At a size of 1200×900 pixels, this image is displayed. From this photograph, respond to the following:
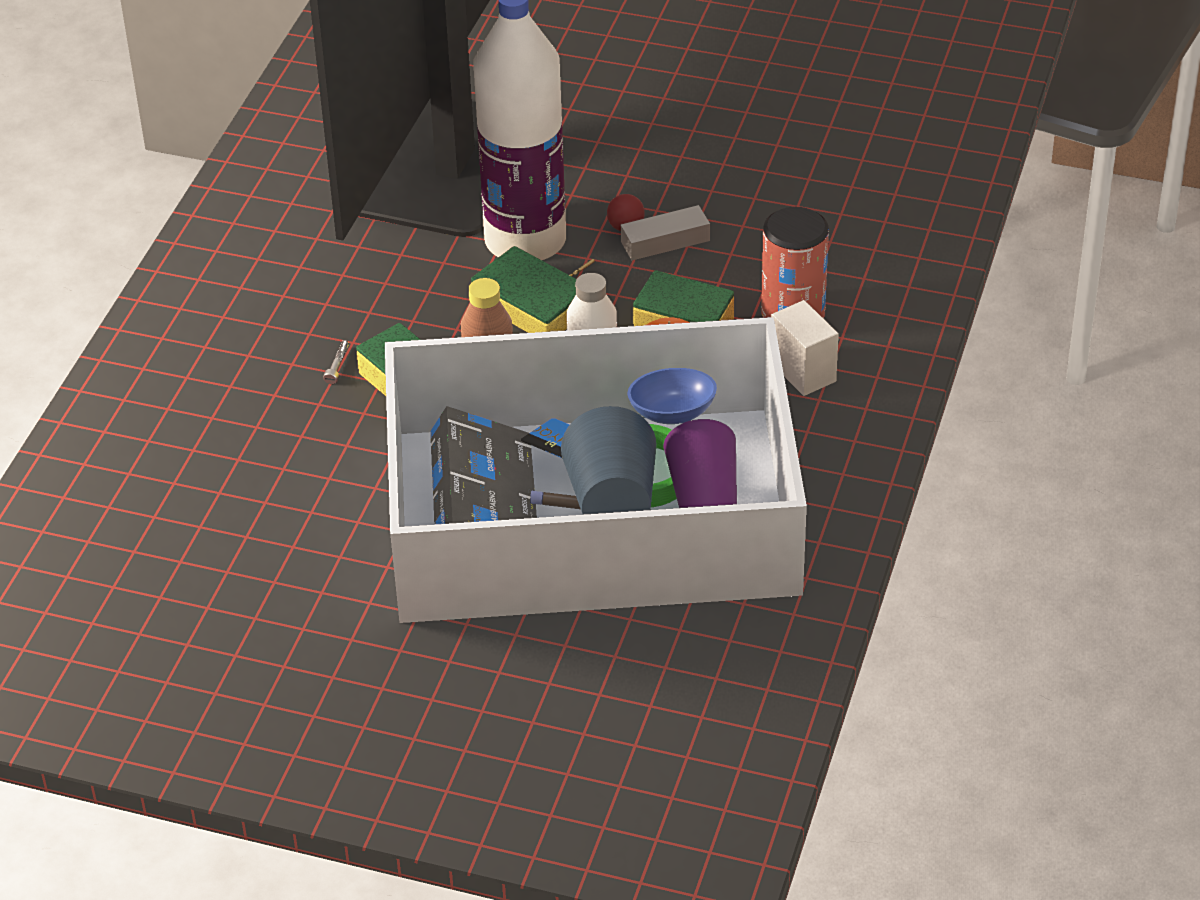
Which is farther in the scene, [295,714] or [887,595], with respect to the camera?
[887,595]

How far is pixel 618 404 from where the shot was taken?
286.4cm

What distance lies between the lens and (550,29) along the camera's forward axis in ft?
11.017

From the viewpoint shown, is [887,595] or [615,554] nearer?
[615,554]

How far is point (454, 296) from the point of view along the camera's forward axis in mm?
3023

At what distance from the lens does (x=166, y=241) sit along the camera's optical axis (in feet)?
10.161

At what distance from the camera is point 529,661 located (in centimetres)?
265.4

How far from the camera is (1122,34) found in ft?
13.058

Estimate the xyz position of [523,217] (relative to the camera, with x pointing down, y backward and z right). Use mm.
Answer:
(-244, -3015, -80)

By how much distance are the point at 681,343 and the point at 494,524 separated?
0.316 m

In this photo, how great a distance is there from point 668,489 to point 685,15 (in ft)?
2.650

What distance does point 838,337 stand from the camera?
296.4 cm

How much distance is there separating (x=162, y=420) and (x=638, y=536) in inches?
21.83

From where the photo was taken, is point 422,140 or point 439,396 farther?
point 422,140

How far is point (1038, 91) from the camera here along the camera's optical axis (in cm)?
325.4

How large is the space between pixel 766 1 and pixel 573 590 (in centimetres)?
99.4

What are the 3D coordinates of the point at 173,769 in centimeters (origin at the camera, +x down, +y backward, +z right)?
(28.6, -257.1, -38.2)

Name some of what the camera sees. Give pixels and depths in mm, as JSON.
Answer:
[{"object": "bowl", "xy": [672, 395], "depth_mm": 2790}, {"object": "ball", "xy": [624, 210], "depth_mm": 3063}]
